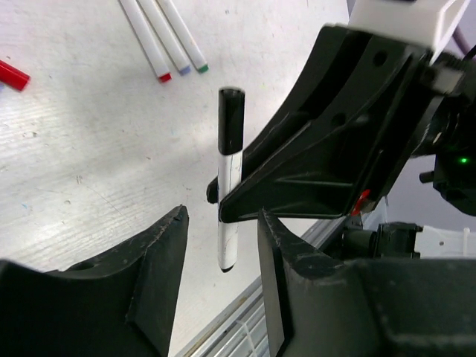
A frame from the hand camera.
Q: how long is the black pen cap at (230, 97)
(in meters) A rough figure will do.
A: Measured end to end, the black pen cap at (230, 97) is approximately 0.03 meters.
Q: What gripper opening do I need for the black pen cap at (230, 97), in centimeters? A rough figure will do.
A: The estimated width of the black pen cap at (230, 97) is 1 centimeter.
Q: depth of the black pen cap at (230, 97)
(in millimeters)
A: The black pen cap at (230, 97) sits 128 millimeters from the camera.
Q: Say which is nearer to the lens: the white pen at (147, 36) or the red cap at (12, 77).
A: Of the white pen at (147, 36) and the red cap at (12, 77), nearest the camera position is the red cap.
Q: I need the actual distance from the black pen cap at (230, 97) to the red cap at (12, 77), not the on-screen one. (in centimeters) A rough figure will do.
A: distance from the black pen cap at (230, 97) to the red cap at (12, 77) is roughly 17 centimeters
